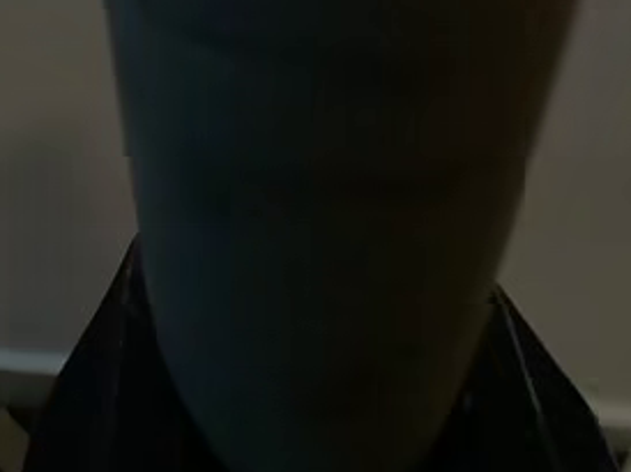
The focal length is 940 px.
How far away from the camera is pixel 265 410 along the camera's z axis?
0.213 feet

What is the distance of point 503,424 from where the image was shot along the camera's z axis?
0.071 metres

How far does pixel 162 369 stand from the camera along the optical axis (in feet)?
0.227

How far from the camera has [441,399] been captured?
0.070m

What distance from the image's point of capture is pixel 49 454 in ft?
0.215

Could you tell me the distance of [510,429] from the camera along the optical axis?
0.071 m

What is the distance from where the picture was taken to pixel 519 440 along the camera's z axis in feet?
0.231
